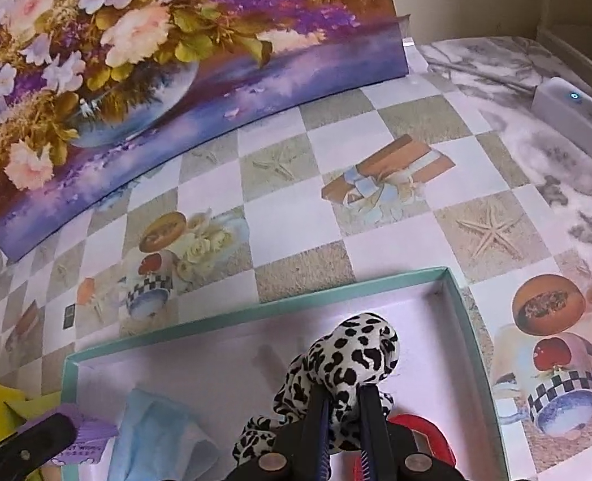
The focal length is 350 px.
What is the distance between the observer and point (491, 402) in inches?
5.13

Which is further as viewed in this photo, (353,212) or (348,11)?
(348,11)

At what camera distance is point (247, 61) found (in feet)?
1.014

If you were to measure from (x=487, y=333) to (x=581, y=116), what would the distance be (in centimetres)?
21.4

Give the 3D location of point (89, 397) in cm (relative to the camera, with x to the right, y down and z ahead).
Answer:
(-17.8, 12.0, 23.2)

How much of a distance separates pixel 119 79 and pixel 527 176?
383mm

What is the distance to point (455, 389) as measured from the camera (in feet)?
0.525

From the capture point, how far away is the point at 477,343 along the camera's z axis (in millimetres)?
145

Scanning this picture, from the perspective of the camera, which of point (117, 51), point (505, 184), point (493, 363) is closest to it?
point (493, 363)

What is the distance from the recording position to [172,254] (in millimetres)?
283

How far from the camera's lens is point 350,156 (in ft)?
0.909

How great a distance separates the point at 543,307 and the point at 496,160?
0.125 meters

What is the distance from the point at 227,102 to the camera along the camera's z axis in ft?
1.091

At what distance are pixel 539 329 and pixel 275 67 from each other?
1.036 feet

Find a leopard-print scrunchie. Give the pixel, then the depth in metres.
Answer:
[345, 357], 0.112 metres

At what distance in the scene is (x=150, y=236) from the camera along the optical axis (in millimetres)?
306

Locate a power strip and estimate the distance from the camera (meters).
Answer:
(587, 126), 0.205 meters

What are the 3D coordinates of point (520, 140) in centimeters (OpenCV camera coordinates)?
(18.4, -9.4, 24.2)

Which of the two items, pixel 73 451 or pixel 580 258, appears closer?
pixel 73 451
